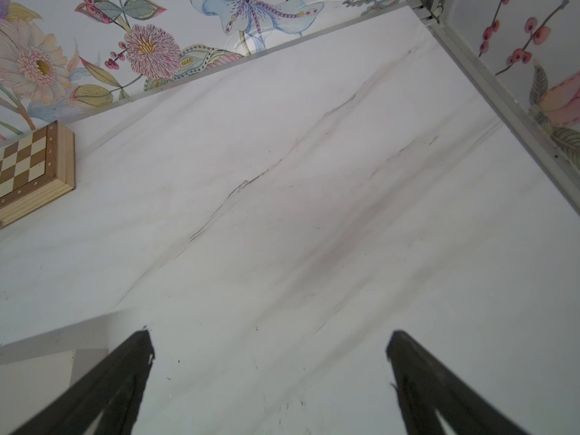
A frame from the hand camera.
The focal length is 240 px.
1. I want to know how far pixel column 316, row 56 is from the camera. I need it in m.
0.368 m.
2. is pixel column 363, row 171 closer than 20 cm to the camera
No
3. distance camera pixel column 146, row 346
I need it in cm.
Around 9.2 cm.
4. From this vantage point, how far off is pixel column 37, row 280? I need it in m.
Roughly 0.278 m from the viewpoint.
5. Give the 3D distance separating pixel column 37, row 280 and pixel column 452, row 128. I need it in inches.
20.7 in
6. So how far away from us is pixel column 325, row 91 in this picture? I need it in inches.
Close to 13.3 in.
